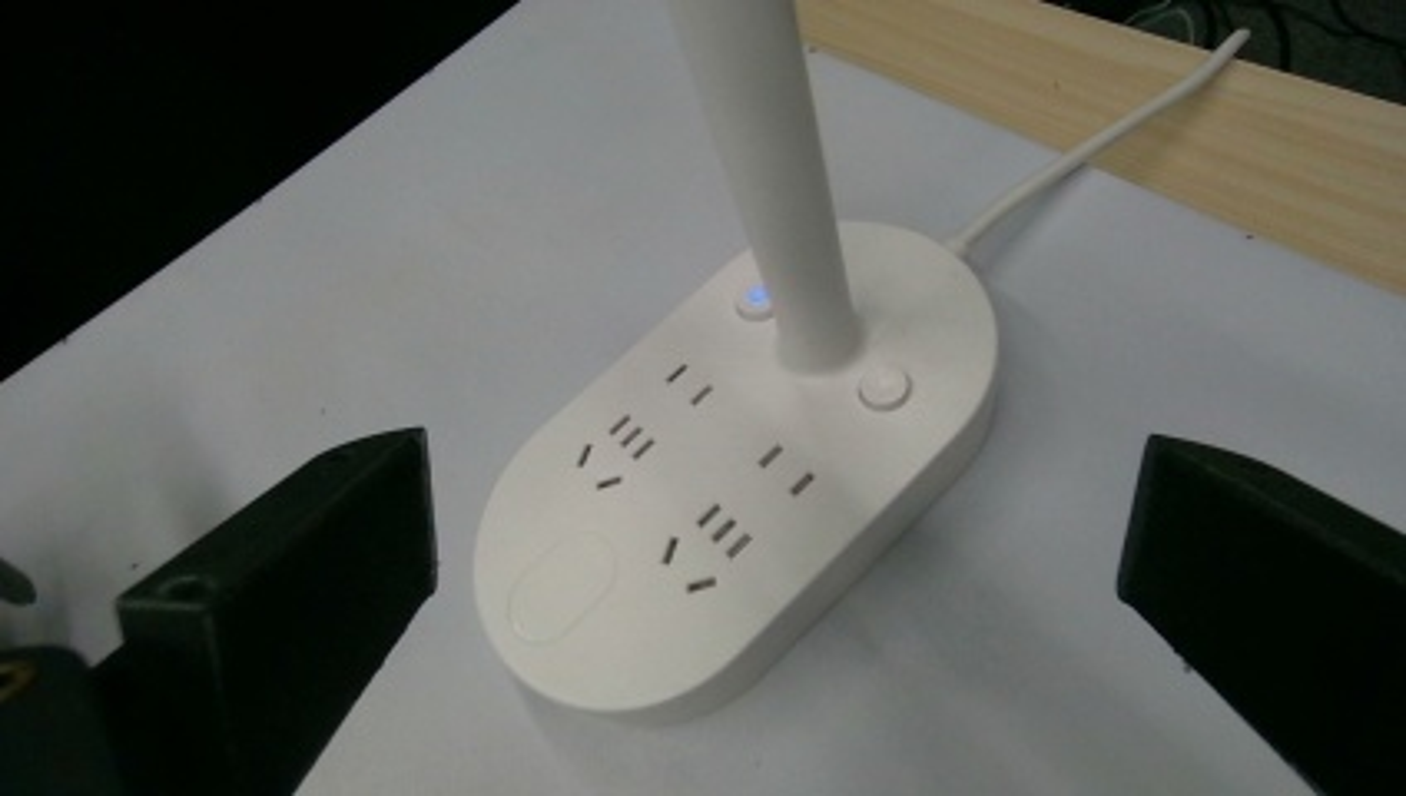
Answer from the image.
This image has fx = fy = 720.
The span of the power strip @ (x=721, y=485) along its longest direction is 175 mm.
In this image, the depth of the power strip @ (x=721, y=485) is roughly 203 mm.
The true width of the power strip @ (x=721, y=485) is 98 mm.
